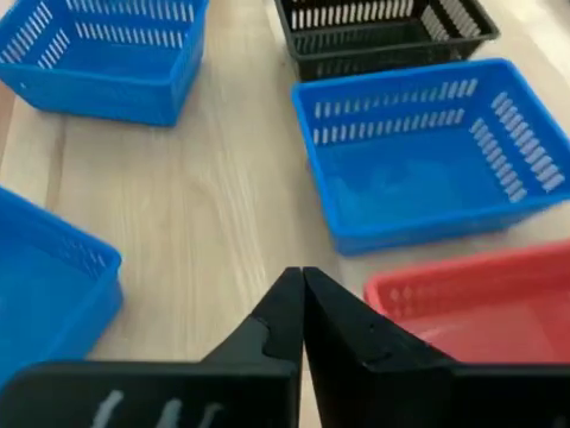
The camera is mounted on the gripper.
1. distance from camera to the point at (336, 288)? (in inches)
4 inches
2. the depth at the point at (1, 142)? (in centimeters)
29 centimeters
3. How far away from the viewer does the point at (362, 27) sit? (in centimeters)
36 centimeters
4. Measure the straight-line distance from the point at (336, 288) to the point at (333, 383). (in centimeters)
2 centimeters
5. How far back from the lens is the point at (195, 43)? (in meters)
0.30 meters
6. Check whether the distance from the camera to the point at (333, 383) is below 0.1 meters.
Yes
